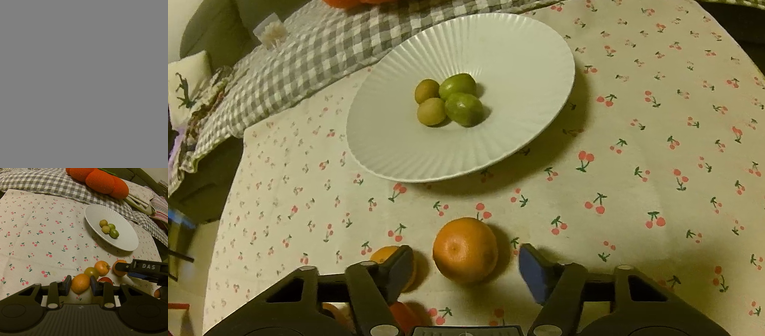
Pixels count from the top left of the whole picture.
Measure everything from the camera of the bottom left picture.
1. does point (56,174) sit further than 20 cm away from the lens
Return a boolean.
True
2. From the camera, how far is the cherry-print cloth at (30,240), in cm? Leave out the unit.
20.4
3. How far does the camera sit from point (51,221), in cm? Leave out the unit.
26.1
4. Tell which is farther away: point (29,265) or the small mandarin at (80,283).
point (29,265)
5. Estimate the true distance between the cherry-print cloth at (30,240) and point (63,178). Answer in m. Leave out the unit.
0.348
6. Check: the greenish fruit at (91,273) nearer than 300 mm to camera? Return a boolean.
True
